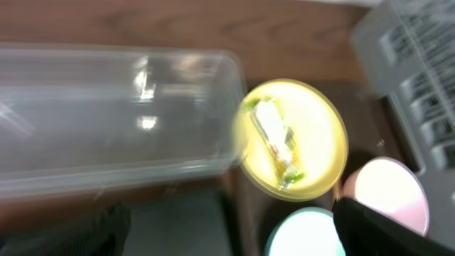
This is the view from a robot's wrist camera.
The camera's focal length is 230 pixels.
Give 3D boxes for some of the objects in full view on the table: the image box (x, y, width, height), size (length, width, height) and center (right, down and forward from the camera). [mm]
- yellow bowl: [234, 80, 114, 121], [187, 184, 106], [107, 0, 322] mm

